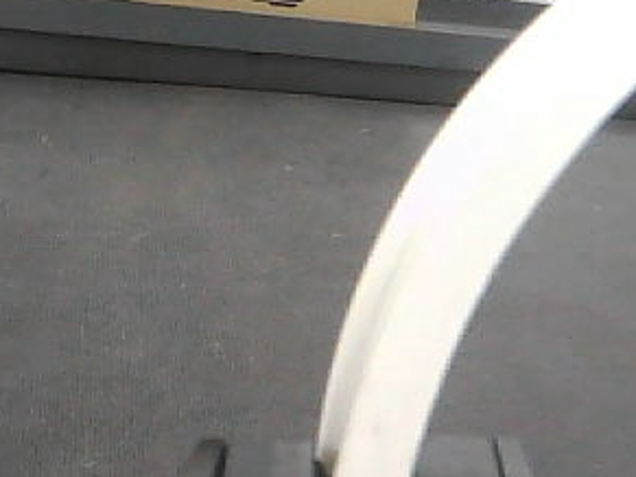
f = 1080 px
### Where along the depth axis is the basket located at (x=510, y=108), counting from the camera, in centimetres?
I can't see the basket here.

